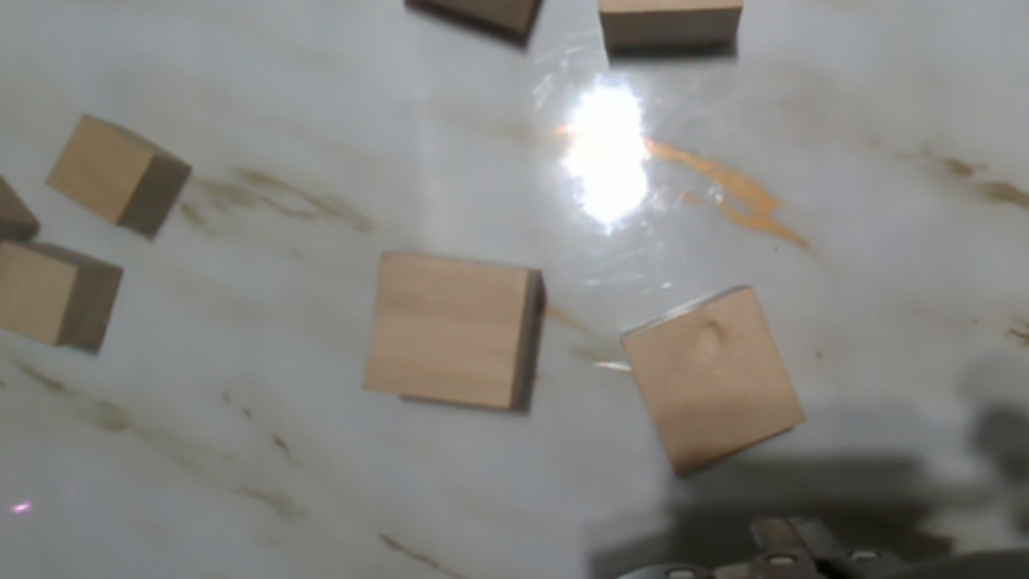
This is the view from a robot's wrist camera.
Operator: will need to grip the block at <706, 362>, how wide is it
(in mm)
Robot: 48
